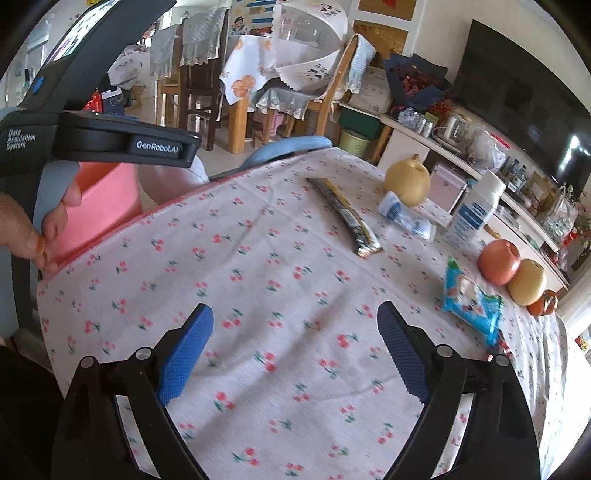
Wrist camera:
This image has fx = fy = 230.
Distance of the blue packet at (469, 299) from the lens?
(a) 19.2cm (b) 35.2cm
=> (a)
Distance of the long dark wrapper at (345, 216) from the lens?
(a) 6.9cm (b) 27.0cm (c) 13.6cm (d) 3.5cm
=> (b)
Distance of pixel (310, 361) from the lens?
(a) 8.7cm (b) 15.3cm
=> (b)
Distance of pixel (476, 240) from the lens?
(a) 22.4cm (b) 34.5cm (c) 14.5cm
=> (b)
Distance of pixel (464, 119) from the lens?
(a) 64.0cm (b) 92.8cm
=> (b)
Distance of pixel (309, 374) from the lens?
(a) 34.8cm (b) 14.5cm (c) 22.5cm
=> (b)
